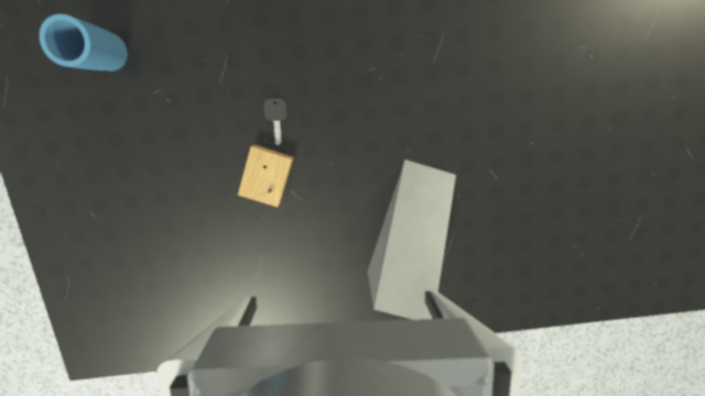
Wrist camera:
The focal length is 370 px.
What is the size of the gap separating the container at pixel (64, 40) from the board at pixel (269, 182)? 167 millimeters.
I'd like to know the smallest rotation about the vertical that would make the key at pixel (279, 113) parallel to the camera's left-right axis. 89°.
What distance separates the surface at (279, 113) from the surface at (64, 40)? 223 millimeters.
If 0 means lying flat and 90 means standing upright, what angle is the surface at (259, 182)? 0°.
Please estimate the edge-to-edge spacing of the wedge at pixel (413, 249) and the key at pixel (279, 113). 151 millimeters.
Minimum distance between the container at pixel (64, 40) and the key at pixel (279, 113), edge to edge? 160 millimeters.
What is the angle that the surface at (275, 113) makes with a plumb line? 90°.
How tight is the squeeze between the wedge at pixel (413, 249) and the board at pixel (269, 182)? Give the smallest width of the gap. 132 millimeters.
